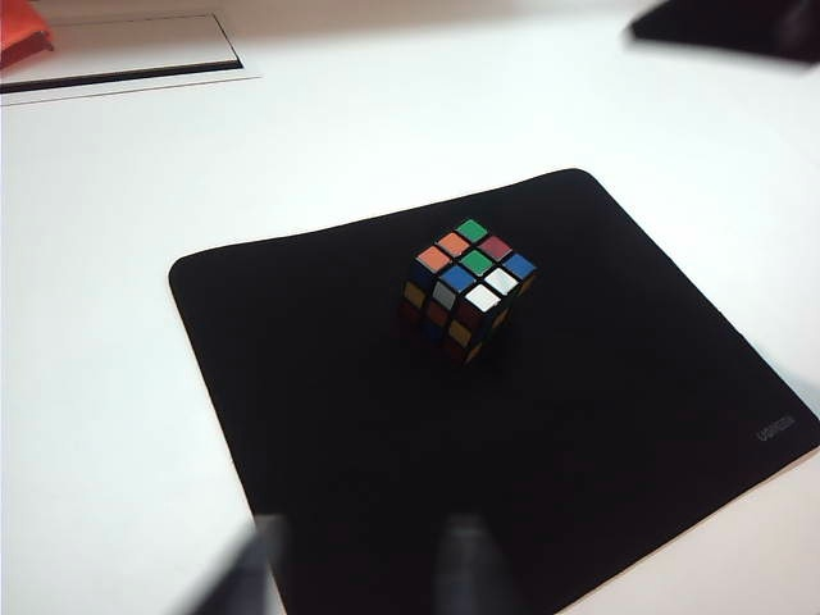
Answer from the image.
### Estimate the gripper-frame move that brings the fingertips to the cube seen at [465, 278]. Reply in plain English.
Using the gripper's own axes, the move from the fingertips to the cube seen at [465, 278] is 0.033 m right, 0.071 m down and 0.244 m forward.

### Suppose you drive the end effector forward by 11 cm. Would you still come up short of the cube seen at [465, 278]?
Yes.

